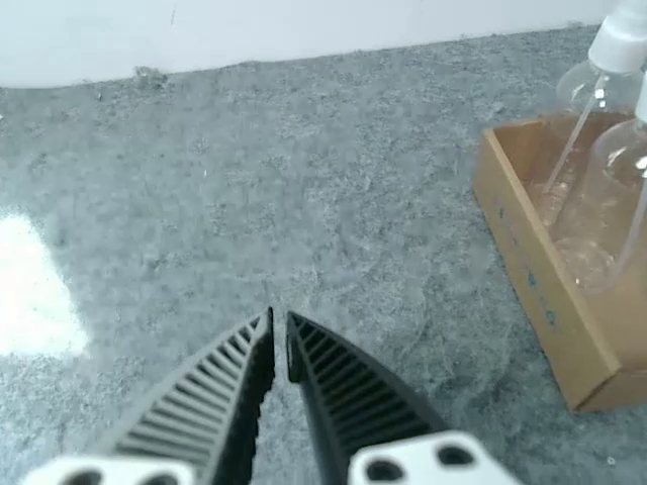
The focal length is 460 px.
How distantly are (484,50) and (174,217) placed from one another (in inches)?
13.14

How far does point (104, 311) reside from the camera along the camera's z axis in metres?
0.315

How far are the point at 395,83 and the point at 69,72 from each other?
35.8 cm

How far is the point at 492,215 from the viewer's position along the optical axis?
0.303 meters

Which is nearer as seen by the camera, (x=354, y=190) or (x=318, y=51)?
(x=354, y=190)

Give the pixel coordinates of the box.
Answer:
(536, 293)

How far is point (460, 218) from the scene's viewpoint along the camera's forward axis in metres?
0.321

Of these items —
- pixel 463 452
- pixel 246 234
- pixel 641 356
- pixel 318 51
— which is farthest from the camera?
pixel 318 51

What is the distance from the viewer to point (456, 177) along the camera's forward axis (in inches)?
13.59

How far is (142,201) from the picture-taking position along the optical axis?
0.371 metres

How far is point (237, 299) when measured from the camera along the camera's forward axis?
305 mm

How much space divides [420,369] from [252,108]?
282mm

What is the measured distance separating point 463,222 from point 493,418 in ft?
0.436

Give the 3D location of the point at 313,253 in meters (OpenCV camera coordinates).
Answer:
(-0.007, 0.004, 0.319)

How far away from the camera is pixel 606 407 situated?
0.757ft

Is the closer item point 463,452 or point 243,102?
point 463,452

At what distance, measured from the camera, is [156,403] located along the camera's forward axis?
0.090 meters

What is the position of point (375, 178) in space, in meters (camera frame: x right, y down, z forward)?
(0.041, -0.054, 0.354)
